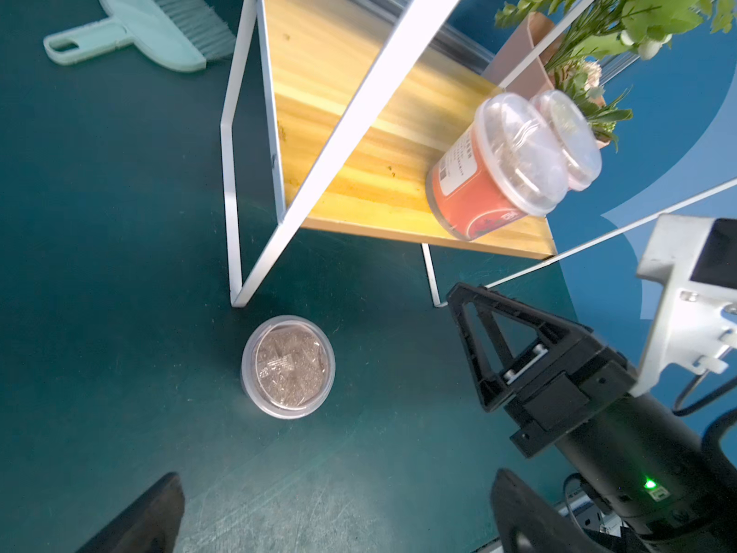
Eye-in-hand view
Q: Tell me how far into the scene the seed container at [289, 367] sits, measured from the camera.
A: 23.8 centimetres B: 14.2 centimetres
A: A
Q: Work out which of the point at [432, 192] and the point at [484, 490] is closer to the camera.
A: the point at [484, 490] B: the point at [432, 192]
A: B
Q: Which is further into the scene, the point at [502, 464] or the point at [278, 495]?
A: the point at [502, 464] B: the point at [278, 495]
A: A
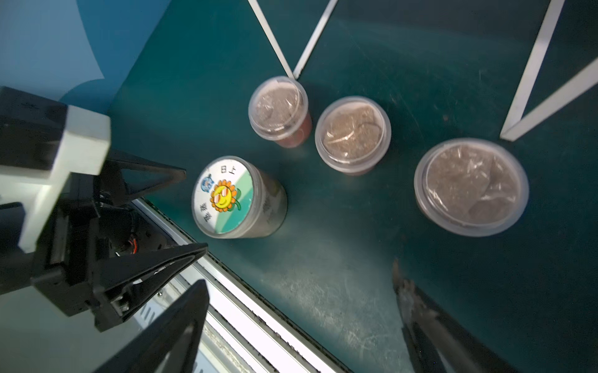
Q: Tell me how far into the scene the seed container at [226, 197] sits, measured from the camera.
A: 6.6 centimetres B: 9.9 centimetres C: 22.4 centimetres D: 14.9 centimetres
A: C
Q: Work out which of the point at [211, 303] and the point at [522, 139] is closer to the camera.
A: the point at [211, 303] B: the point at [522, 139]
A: B
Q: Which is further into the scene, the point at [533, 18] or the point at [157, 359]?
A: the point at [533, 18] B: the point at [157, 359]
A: A
